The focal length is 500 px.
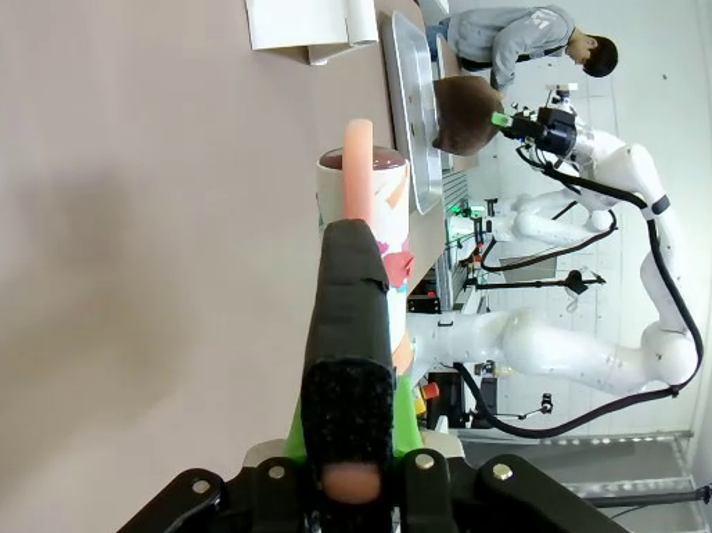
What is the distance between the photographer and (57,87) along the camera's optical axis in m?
0.211

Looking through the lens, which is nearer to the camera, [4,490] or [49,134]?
[4,490]

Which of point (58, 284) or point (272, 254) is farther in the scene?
point (272, 254)

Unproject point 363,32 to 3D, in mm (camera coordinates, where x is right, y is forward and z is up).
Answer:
(7, 405, 205)

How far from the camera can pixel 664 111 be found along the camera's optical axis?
3.361 meters

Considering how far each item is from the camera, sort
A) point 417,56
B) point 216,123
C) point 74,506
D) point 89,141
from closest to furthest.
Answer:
point 74,506 → point 89,141 → point 216,123 → point 417,56

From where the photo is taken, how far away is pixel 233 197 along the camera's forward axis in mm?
368

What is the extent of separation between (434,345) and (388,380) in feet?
3.432

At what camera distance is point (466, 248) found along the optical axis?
97.68 inches

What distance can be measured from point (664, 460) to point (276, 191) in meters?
4.694

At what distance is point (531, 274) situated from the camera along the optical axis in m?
2.997

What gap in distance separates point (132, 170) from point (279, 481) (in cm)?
22.6

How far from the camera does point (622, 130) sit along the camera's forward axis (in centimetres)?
352.6

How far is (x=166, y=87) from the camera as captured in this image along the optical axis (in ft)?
0.968

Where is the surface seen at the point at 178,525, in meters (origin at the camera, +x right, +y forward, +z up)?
(-0.036, 0.087, -0.052)

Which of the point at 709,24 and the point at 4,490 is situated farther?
the point at 709,24

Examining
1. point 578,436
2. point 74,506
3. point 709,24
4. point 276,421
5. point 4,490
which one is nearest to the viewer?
point 4,490

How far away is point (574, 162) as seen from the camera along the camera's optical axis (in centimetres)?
93.7

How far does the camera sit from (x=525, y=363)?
3.322 ft

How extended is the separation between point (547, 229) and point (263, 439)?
197.2 cm

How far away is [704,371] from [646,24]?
296.5cm

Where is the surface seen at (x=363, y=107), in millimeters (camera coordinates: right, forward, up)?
(11, 672, 222)

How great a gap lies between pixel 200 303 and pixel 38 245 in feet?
0.442
